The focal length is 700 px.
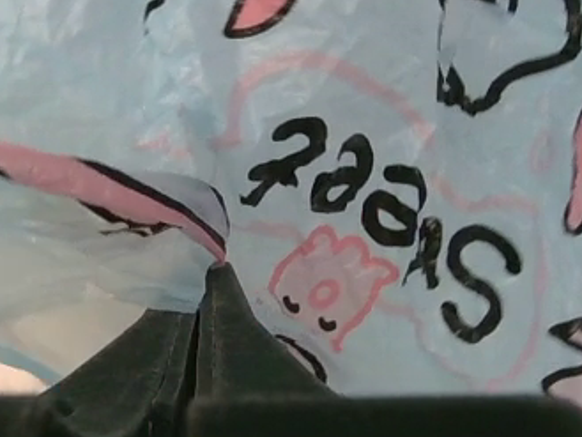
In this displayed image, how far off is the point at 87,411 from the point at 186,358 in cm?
2.2

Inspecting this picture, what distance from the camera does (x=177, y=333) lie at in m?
0.10

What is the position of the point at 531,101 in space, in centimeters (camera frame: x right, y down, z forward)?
(7.1, -3.5, 20.9)

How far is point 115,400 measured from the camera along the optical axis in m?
0.08

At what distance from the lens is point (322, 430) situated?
34 mm

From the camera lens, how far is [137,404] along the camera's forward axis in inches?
2.97

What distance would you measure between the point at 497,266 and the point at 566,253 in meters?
0.02

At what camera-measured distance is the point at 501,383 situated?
204 mm

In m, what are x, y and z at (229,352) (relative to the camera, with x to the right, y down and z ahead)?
(-0.008, 0.018, 0.093)

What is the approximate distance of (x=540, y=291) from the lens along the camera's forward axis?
20.8cm

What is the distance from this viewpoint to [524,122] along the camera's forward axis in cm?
20.9

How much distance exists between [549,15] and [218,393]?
0.18 meters

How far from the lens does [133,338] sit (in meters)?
0.10

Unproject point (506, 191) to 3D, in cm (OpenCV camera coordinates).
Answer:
(6.2, -0.8, 20.7)

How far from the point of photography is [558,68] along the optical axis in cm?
21.0
